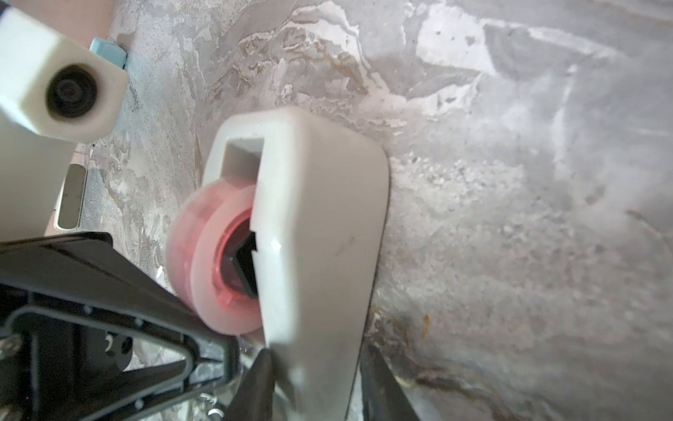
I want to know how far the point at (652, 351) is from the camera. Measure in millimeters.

70mm

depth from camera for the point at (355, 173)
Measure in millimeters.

99mm

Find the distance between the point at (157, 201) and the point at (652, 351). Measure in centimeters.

31.0cm

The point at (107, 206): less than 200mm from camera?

no

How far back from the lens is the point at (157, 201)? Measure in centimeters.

25.9cm

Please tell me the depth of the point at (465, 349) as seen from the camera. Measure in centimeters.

9.3cm

